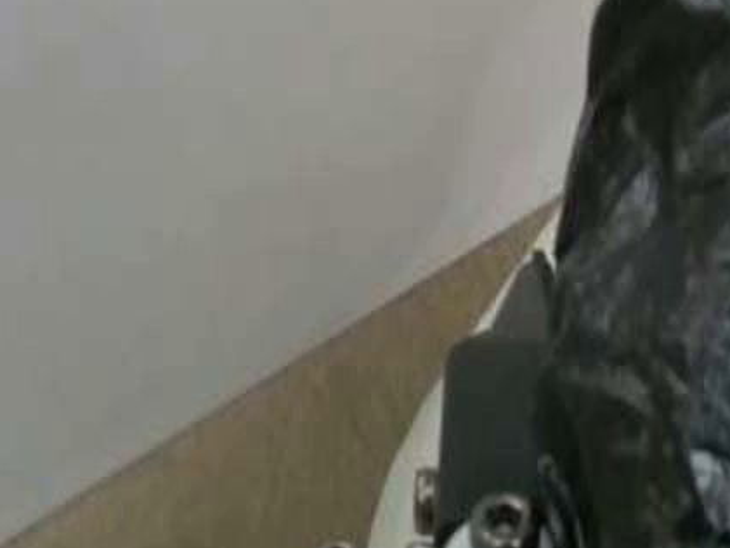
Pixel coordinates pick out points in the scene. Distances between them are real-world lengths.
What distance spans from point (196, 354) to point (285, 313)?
0.051 metres

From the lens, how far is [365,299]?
1.703 feet

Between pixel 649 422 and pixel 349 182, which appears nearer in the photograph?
pixel 649 422

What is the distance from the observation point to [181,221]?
42.3 centimetres

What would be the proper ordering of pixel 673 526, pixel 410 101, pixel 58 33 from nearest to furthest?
1. pixel 673 526
2. pixel 58 33
3. pixel 410 101

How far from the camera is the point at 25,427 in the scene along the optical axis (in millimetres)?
428

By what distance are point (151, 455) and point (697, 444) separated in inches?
16.55

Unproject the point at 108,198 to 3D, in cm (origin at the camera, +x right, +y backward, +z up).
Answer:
(-11.1, -39.8, 2.4)

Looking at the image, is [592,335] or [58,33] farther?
[58,33]

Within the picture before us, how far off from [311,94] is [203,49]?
60mm

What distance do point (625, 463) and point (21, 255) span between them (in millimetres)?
346

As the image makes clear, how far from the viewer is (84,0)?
352mm

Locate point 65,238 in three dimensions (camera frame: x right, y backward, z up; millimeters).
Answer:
(-129, -396, 11)

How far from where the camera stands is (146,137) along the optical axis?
1.290 ft

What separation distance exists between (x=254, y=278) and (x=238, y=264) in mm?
13

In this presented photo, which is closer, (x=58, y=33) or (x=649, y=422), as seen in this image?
(x=649, y=422)

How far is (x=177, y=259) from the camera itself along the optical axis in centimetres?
43.1

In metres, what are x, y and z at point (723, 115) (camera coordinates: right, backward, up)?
(0.041, -0.094, 0.014)

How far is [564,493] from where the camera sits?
0.095m

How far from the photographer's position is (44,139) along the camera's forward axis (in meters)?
0.370

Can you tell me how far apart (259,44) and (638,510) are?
0.337m

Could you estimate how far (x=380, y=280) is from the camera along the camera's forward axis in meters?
0.518

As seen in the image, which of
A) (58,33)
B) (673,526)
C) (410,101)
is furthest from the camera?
(410,101)
